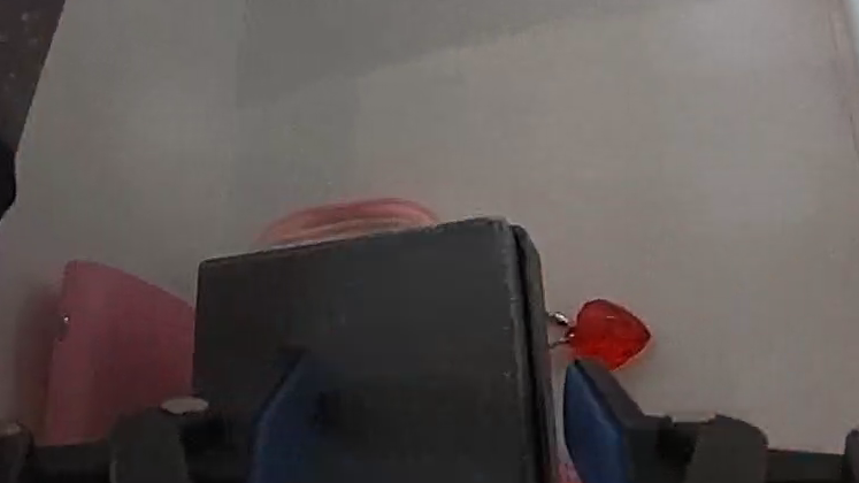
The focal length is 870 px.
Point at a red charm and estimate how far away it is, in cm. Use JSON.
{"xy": [605, 332], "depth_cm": 20.7}
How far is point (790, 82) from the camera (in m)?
0.223
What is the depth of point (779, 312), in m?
0.200
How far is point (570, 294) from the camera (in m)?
0.224
